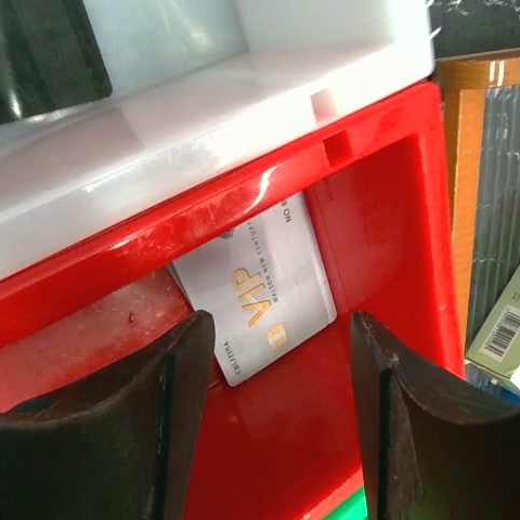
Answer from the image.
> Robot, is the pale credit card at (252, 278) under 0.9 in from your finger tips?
No
